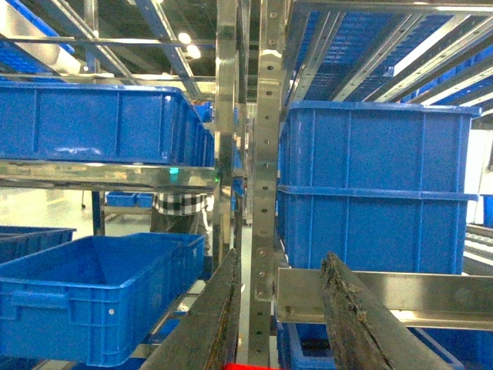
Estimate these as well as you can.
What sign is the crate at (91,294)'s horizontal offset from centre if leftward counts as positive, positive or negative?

Positive.

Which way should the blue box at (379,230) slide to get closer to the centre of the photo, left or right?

Left.

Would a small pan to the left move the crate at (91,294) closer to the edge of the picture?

No.

